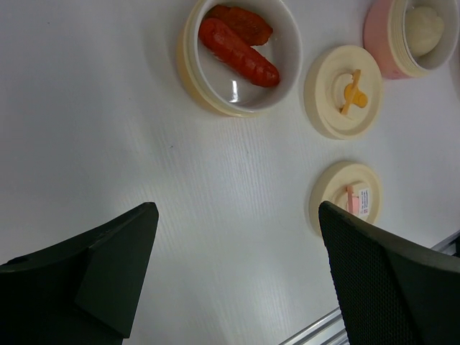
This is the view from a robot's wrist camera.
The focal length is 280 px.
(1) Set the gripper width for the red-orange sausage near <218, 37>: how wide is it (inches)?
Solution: I'd say 0.9 in.
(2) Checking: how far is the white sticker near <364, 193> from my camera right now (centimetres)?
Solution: It's about 38.5 cm away.
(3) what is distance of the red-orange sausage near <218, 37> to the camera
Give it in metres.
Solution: Maybe 0.234 m.
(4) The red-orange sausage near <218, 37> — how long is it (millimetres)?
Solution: Probably 92 mm.
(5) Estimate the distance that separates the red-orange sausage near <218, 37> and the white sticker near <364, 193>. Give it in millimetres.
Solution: ~283 mm
